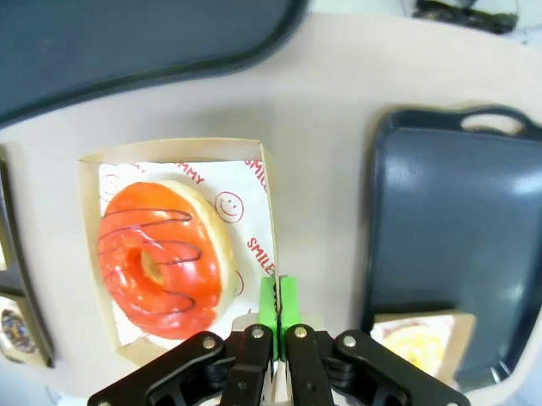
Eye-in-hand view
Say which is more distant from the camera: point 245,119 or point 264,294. Looks like point 245,119.
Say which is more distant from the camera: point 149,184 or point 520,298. Looks like point 520,298.
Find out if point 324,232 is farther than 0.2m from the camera yep
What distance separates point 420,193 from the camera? Somewhere near 0.304m.
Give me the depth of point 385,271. I'd say 0.327m.
